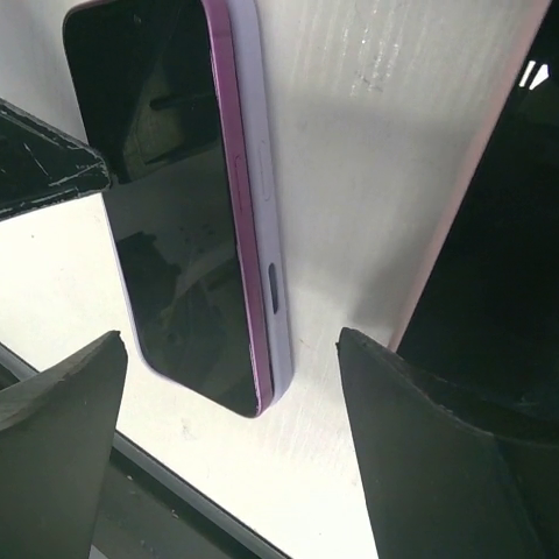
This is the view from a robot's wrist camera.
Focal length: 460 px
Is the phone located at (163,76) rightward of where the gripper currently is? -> nope
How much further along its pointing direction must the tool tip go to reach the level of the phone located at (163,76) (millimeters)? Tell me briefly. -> The axial distance from the jaws to the phone located at (163,76) is 55 mm.
